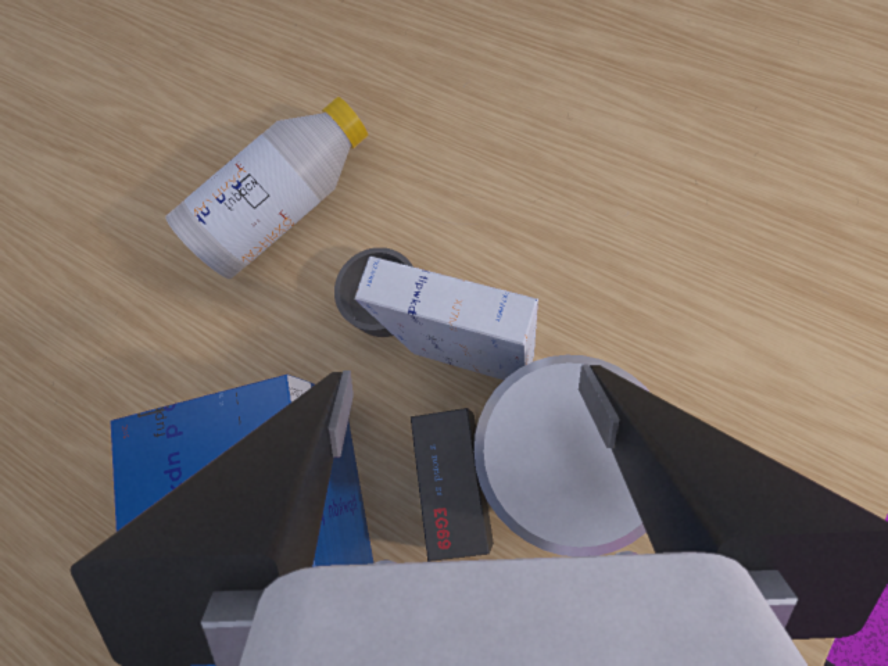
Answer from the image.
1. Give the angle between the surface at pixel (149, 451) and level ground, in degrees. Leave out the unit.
0
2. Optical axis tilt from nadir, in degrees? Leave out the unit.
16
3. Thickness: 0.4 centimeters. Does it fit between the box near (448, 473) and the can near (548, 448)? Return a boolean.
true
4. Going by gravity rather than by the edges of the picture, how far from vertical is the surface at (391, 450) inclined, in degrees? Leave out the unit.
90
